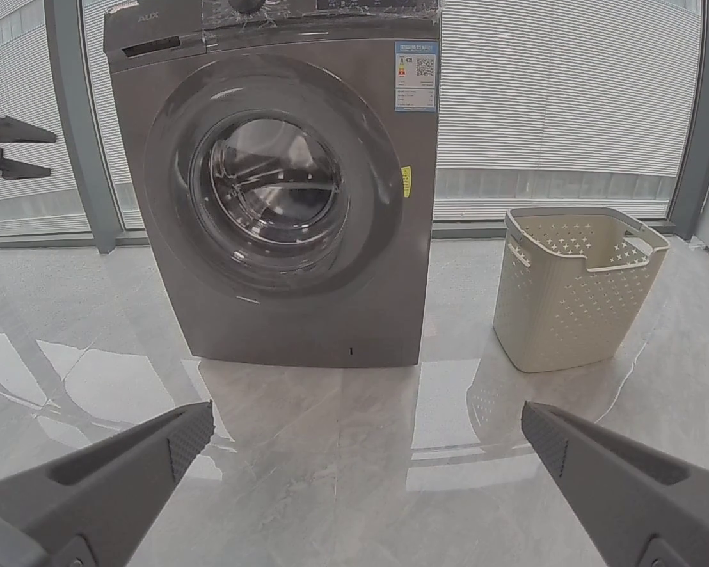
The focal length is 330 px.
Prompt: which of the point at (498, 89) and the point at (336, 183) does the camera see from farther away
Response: the point at (498, 89)

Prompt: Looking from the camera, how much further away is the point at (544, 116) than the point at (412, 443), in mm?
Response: 479 mm

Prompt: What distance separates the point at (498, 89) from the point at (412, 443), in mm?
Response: 1232 mm

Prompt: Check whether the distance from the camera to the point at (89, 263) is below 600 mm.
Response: no

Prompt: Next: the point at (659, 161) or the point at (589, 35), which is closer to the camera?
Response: the point at (589, 35)

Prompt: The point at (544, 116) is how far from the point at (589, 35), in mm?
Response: 402 mm

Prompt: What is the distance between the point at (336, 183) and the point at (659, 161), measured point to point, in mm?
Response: 1740 mm

